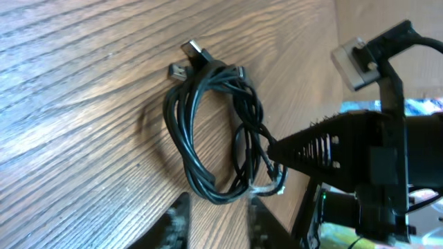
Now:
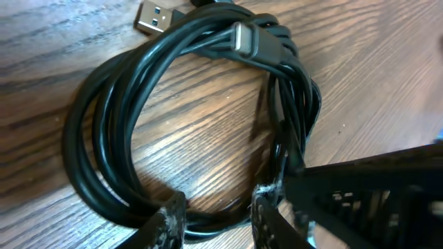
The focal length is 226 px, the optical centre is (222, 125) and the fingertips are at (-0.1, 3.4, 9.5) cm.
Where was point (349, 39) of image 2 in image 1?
[260, 56]
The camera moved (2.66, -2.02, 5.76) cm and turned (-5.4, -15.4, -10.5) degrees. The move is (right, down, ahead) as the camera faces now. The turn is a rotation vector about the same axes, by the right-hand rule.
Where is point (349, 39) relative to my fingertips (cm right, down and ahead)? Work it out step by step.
Same point in image 1: (260, 56)
Lens distortion: small
With the camera's turn undone = (260, 56) rotated by (5.4, 15.4, 10.5) degrees = (346, 39)
Shift in x = 346 - 349 = -3 px, too small to triangulate
Depth by eye ≈ 21.0 cm
Right of the camera ≈ 12.0 cm
Down from the camera ≈ -8.1 cm
Offset = (right, down, depth) - fingertips = (12.0, -8.1, 21.0) - (-0.1, 3.4, 9.5) = (12.1, -11.5, 11.5) cm
Between the fingers? no
